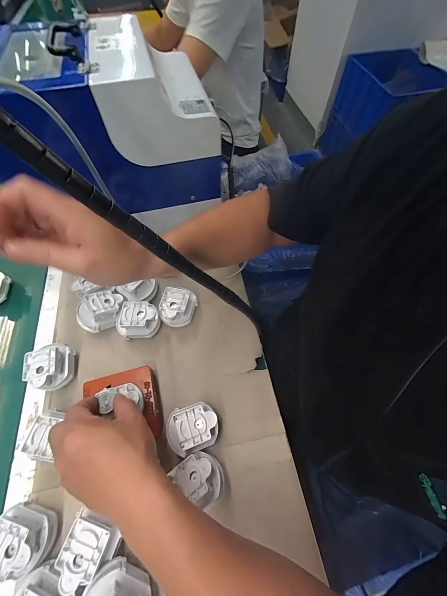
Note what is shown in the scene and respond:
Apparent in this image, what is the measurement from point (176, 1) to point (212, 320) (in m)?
1.03

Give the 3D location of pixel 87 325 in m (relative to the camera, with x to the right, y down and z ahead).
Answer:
(-0.224, 0.046, 0.402)

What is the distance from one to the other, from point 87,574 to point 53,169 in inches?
14.99

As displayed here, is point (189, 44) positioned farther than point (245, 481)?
Yes

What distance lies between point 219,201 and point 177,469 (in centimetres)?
43.9

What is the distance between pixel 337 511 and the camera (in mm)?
472

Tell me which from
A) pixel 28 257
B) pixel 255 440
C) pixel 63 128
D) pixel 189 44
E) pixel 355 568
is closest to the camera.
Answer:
pixel 28 257

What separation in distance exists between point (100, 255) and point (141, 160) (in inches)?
9.09

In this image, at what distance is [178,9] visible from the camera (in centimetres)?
78.5

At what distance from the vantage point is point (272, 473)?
0.32m

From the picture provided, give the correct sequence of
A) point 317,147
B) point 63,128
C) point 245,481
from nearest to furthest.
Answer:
point 63,128 < point 245,481 < point 317,147

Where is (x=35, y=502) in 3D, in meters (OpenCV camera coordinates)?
(-0.242, 0.264, 0.314)

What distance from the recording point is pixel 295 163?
36.92 inches

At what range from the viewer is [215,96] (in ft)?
2.51

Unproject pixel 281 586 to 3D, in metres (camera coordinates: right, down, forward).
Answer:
(0.047, 0.231, 0.196)

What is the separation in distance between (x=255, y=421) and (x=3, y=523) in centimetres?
32.0

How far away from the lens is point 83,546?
265 millimetres

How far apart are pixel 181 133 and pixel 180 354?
0.35 m

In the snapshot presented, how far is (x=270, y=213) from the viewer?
1.148 feet

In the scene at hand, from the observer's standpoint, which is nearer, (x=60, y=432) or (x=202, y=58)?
(x=60, y=432)

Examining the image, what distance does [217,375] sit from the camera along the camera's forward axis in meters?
0.42

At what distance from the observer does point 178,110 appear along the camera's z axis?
0.34 m

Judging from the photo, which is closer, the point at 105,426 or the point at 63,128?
the point at 105,426
